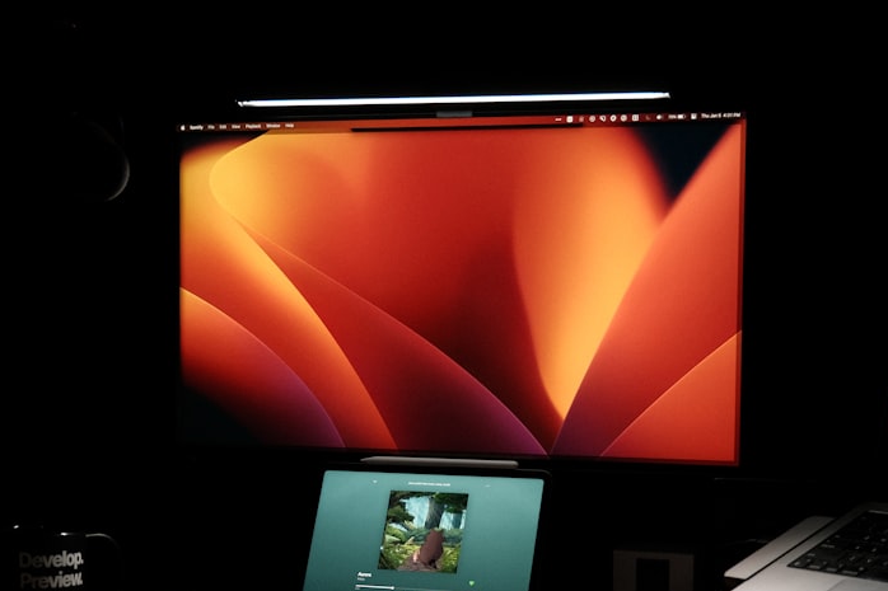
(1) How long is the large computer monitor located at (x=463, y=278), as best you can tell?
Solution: 0.54 metres.
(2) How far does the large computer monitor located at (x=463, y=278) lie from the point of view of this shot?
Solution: 1.94 metres.
